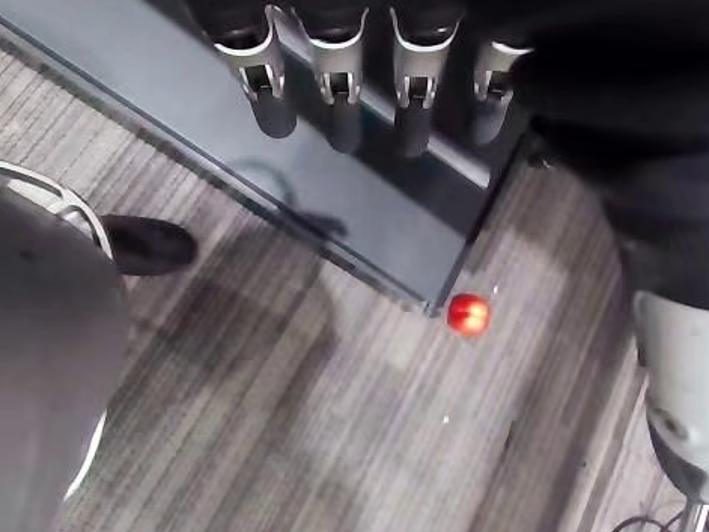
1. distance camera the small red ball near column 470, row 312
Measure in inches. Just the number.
24.7
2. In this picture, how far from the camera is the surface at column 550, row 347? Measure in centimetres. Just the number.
72.4
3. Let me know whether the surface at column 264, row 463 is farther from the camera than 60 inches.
no
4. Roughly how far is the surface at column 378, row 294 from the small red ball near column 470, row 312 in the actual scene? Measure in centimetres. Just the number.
13.1
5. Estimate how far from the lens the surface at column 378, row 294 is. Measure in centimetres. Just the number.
65.2
